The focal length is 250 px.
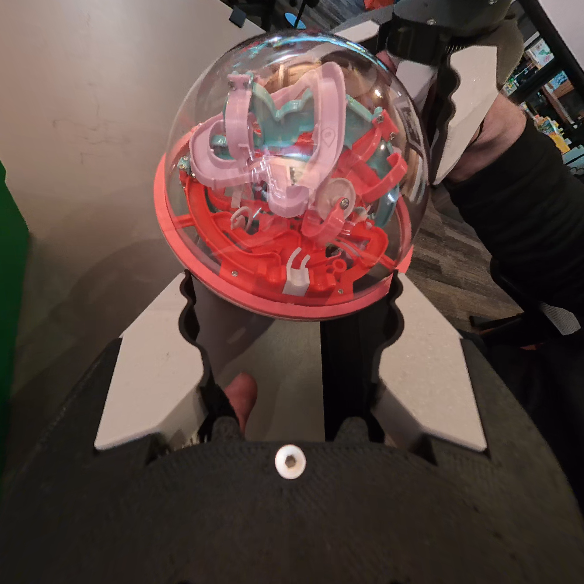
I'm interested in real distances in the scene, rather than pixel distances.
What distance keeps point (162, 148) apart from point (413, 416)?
292 millimetres

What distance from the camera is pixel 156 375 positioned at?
0.07m

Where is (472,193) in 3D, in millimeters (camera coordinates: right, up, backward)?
(205, 112, -278)

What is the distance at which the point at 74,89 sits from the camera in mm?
218

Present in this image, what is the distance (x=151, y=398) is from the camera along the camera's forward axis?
0.214 feet

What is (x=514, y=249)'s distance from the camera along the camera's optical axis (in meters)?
0.30

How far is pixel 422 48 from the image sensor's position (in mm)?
170

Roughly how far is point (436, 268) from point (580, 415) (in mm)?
1775

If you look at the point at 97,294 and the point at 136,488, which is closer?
the point at 136,488

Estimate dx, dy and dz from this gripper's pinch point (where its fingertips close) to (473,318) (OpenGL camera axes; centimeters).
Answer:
(126.9, -20.4, -156.0)

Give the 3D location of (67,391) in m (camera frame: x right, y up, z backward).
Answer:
(-0.136, -0.060, -0.148)

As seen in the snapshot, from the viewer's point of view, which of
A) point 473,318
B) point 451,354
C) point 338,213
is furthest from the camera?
point 473,318

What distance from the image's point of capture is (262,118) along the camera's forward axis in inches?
3.88

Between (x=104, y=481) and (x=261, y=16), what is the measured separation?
2.36m

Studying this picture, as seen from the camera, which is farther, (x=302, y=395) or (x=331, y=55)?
(x=302, y=395)

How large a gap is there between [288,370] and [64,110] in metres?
0.29

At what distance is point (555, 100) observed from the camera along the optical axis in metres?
2.73

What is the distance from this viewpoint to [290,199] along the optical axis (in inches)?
3.73

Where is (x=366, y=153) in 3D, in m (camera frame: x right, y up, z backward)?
(0.032, 0.059, -0.104)

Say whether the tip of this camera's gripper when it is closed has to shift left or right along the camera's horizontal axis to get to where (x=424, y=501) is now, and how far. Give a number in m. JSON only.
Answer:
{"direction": "right", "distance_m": 0.024}

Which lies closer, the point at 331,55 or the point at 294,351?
the point at 331,55

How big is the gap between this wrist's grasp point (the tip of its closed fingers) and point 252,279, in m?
0.05

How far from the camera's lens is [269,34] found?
11.2cm

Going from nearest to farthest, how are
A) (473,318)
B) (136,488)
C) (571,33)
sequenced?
(136,488)
(571,33)
(473,318)

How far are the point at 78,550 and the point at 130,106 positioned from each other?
1.055 ft

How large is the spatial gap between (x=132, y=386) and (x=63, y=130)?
0.827 ft

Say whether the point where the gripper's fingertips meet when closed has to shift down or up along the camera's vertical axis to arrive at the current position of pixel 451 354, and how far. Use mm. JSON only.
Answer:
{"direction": "down", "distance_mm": 35}
